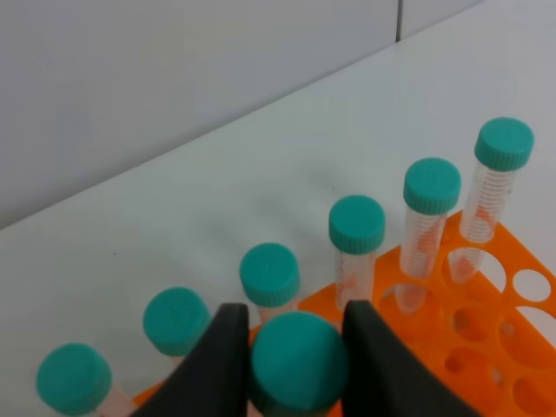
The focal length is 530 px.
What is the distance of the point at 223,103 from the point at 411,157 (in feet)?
0.474

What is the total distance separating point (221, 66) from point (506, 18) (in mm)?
258

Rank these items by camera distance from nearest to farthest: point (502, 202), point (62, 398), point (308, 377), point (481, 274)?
point (308, 377)
point (62, 398)
point (502, 202)
point (481, 274)

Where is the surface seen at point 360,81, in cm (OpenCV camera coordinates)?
(6.2, -10.5, 42.5)

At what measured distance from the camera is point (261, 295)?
7.23 inches

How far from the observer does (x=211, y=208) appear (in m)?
0.361

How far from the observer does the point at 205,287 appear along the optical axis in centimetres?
32.4

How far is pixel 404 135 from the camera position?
1.265ft

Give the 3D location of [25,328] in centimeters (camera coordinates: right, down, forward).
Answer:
(-15.4, 7.0, 31.8)

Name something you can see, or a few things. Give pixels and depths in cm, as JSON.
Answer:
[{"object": "test tube", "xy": [297, 360], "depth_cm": 10.2}, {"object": "rack", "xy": [486, 348], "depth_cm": 23.2}]

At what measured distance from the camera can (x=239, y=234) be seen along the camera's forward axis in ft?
1.133

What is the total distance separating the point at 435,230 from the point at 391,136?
0.175m

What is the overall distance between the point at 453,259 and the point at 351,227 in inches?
4.16

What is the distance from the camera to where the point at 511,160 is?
21.0cm

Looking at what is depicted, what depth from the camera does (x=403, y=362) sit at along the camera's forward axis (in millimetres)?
93

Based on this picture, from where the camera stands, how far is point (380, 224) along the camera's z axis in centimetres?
19.4

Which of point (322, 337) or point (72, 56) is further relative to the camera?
point (72, 56)

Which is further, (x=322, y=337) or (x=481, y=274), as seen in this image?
(x=481, y=274)
